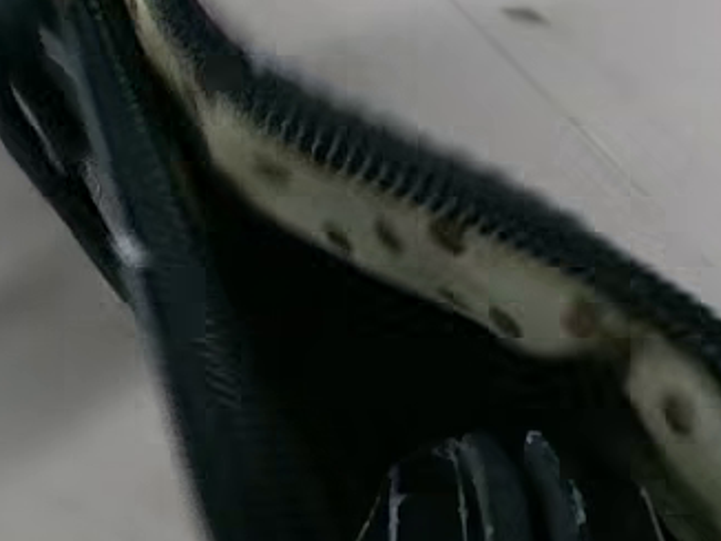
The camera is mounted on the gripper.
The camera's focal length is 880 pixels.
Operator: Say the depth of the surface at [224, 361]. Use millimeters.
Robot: approximately 82 millimeters
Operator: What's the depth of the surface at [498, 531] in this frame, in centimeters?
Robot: approximately 6.7 centimeters
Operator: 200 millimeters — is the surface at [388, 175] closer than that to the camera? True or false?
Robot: true
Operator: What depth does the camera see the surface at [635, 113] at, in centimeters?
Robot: approximately 25.0 centimeters
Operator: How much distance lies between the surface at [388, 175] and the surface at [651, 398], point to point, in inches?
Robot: approximately 1.1 inches
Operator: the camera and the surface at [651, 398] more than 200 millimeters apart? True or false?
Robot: false
